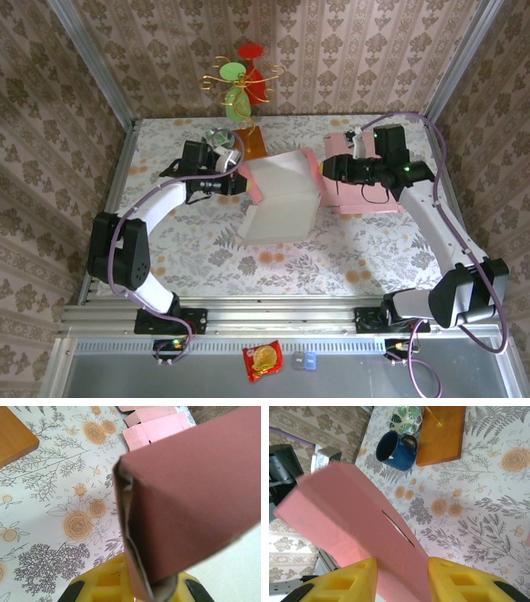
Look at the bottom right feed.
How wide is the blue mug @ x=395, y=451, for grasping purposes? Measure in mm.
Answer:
116 mm
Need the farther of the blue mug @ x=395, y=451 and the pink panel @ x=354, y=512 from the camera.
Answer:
The blue mug
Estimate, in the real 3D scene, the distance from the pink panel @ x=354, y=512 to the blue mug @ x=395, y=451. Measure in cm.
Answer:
33.2 cm
